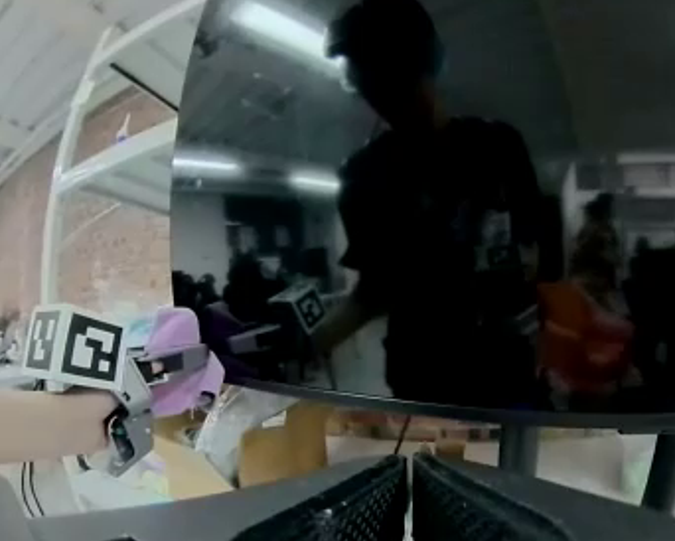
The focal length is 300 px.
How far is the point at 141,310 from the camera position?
595mm

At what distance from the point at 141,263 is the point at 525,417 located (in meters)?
1.636

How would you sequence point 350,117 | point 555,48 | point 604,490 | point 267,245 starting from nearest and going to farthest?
point 555,48 → point 350,117 → point 267,245 → point 604,490

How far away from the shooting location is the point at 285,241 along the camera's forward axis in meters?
0.302

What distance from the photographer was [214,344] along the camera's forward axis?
36.7 centimetres

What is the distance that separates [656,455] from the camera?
0.177 meters

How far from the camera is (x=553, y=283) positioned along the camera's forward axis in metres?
0.170

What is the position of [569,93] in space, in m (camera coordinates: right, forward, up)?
(0.161, 0.161, 0.138)

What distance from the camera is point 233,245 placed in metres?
0.344

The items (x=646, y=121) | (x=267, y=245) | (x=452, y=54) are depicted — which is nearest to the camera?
(x=646, y=121)

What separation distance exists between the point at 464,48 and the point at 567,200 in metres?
0.154

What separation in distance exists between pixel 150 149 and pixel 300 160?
45.0 cm

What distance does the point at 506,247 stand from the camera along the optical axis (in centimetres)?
19.0

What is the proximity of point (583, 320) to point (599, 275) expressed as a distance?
3.4 centimetres

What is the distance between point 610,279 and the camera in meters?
0.147

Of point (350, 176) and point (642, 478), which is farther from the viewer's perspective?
point (642, 478)

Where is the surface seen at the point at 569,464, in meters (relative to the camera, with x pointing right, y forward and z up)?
(0.664, 0.585, -0.577)

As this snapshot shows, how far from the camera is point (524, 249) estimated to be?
0.599ft

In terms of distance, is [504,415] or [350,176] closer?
[504,415]

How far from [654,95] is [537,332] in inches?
8.03

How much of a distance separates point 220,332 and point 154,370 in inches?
3.45

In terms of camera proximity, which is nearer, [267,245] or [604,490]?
[267,245]

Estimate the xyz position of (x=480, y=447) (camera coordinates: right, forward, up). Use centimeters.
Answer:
(46.8, 81.8, -60.6)
